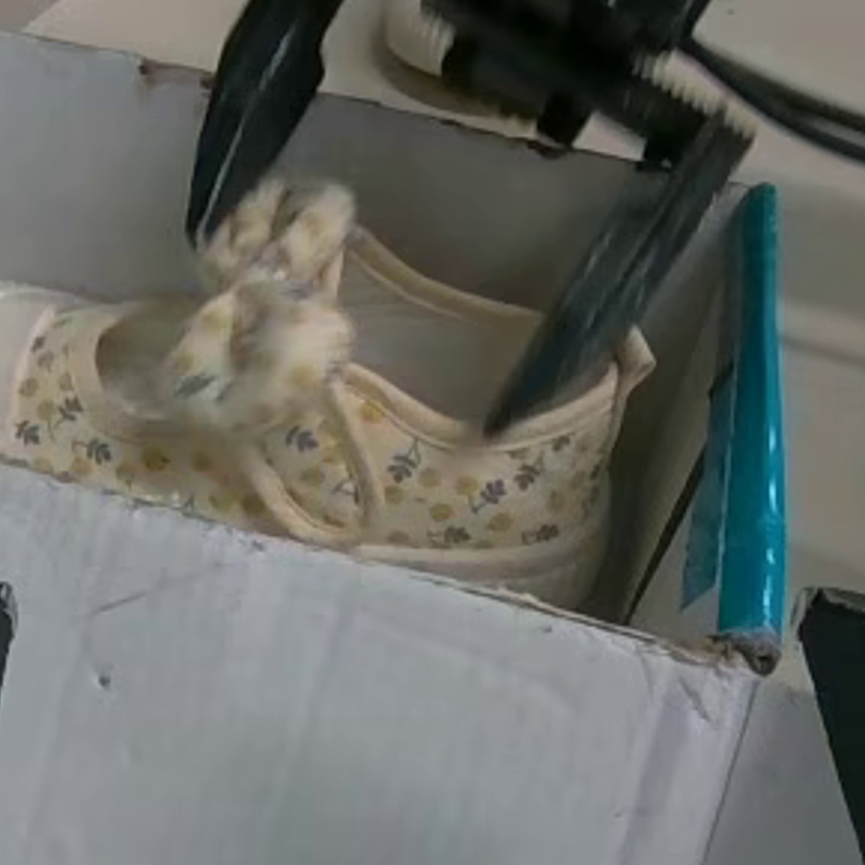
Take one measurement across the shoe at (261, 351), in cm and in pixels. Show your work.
Actual size ≈ 12.4 cm
Edge pixels: (4, 283), (610, 444)
Size in pixels = √((610 - 4)² + (444 - 283)²) = 627 px
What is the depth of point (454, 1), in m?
0.215
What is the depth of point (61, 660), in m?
0.146
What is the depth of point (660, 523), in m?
0.212
